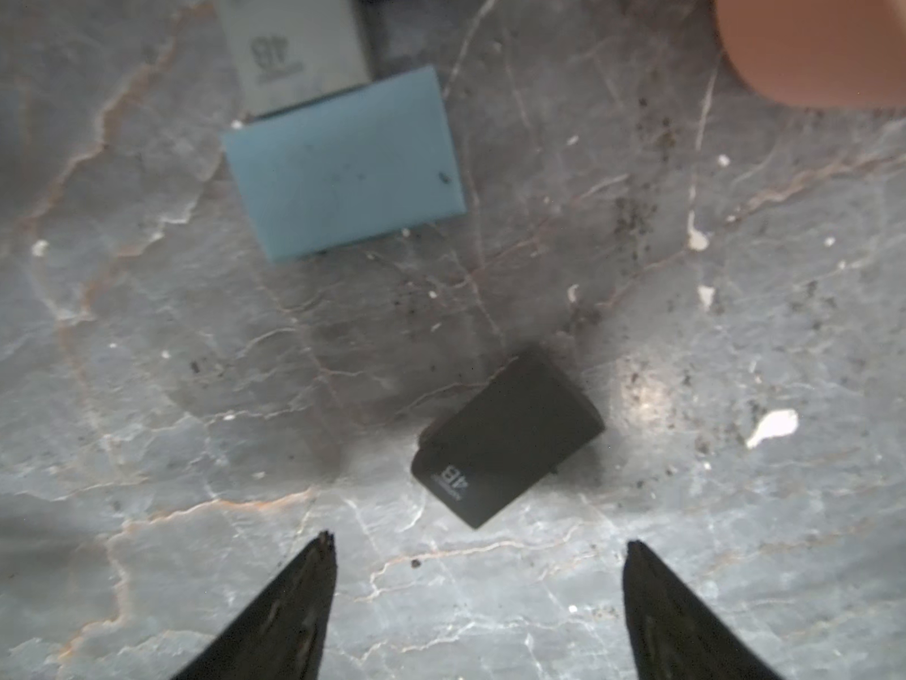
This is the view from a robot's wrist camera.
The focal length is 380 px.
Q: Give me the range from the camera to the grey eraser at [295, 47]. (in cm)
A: 7.2 cm.
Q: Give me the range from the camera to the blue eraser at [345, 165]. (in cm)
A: 7.8 cm.
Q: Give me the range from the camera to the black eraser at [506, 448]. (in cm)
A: 9.7 cm.
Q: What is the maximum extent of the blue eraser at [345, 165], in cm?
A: 4.7 cm.
